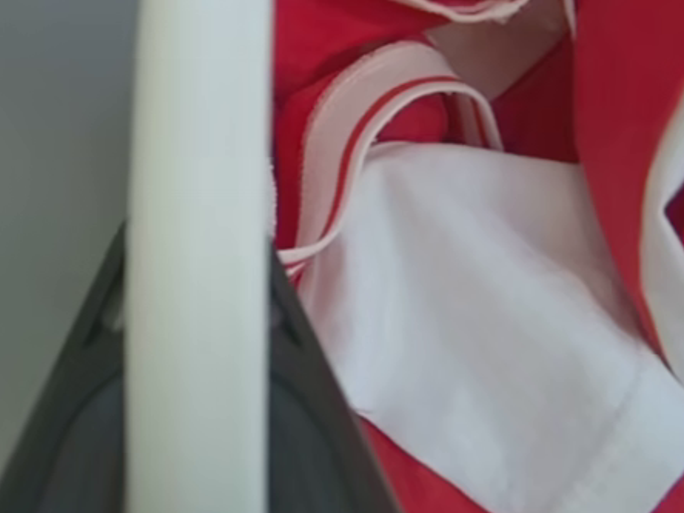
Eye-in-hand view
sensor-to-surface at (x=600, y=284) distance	18.2 cm.
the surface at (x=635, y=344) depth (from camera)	18.0 cm.
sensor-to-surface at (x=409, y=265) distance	17.9 cm.
